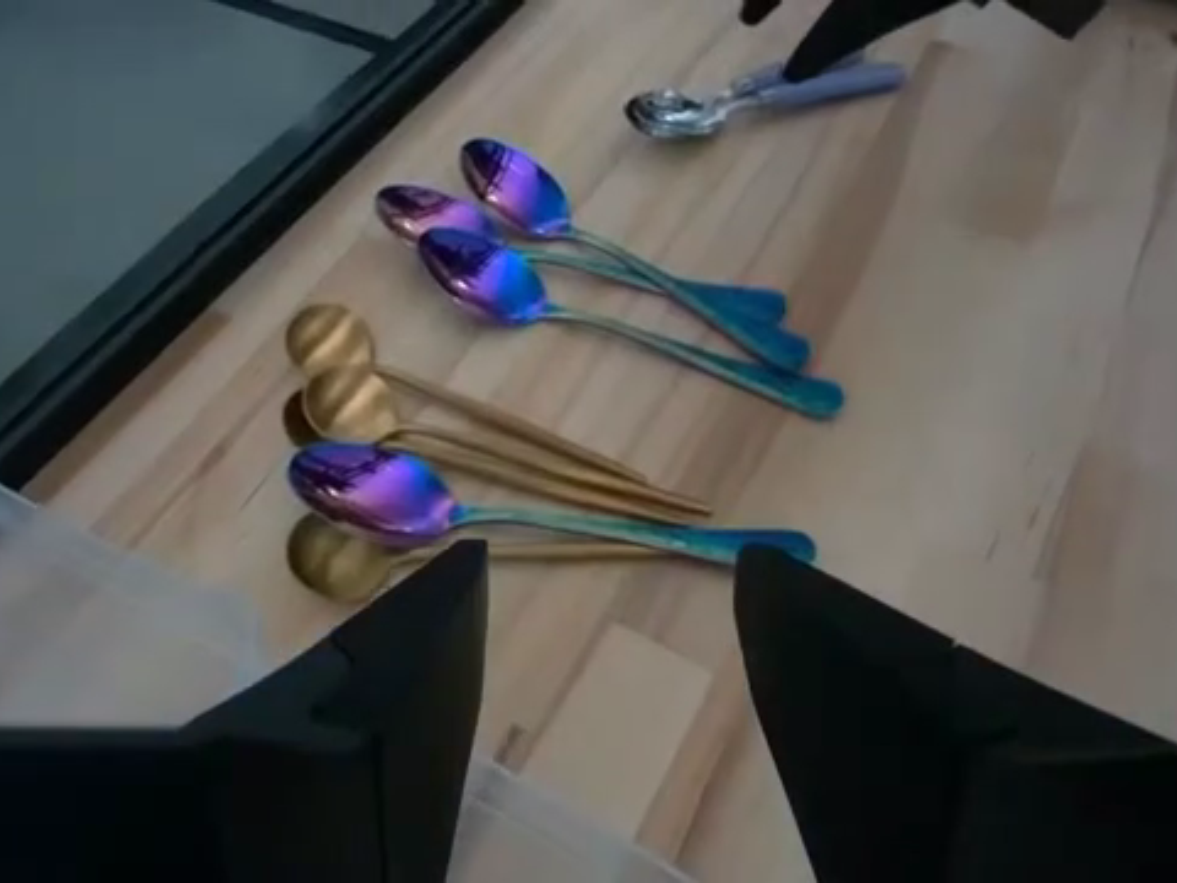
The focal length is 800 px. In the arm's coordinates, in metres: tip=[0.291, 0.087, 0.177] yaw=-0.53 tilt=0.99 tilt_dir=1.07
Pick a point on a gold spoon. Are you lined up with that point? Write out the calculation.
Gold spoon: pixel (327, 332)
Spot straight below the gripper: (612, 844)
Gap right in the picture: about -0.120 m
Gap up in the picture: about 0.207 m
Picture right, in the arm's axes = (cos(yaw), sin(yaw)) = (cos(-0.53), sin(-0.53)) = (0.863, -0.506)
Picture up, in the arm's axes = (-sin(yaw), cos(yaw)) = (0.506, 0.863)
Move = gap right * picture right + gap up * picture up = -0.120 * (0.863, -0.506) + 0.207 * (0.506, 0.863) = (0.001, 0.239) m
Goal = tip + move = (0.291, 0.087) + (0.001, 0.239) = (0.292, 0.326) m
Distance to move = sqrt(0.001^2 + 0.239^2) = 0.239 m
Lined up (within 0.02 m)? 0.239 >= 0.02, so no
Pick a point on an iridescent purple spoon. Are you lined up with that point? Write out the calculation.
Iridescent purple spoon: pixel (484, 273)
Spot straight below the gripper: (612, 844)
Gap right in the picture: about -0.048 m
Gap up in the picture: about 0.233 m
Picture right, in the arm's axes = (cos(yaw), sin(yaw)) = (cos(-0.53), sin(-0.53)) = (0.863, -0.506)
Picture up, in the arm's axes = (-sin(yaw), cos(yaw)) = (0.506, 0.863)
Move = gap right * picture right + gap up * picture up = -0.048 * (0.863, -0.506) + 0.233 * (0.506, 0.863) = (0.076, 0.225) m
Goal = tip + move = (0.291, 0.087) + (0.076, 0.225) = (0.367, 0.312) m
Distance to move = sqrt(0.076^2 + 0.225^2) = 0.237 m
Lined up (within 0.02 m)? 0.237 >= 0.02, so no
